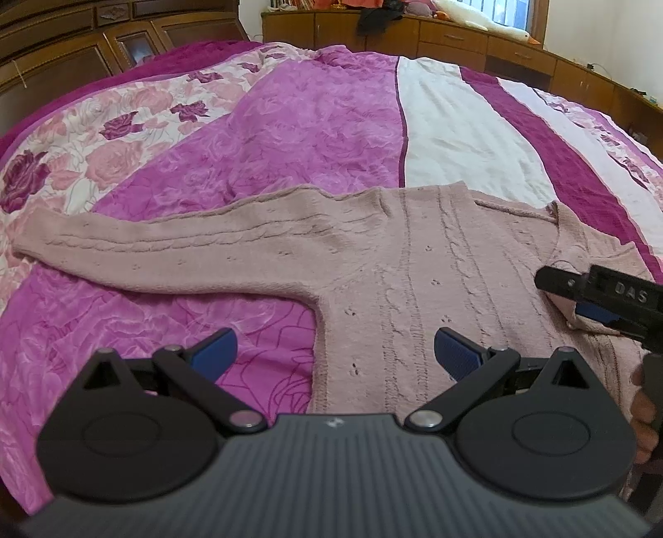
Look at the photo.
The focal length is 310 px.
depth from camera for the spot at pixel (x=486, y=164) Approximately 46.4 centimetres.
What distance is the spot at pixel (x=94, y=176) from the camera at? Around 35.0 centimetres.
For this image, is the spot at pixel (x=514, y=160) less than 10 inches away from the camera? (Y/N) N.
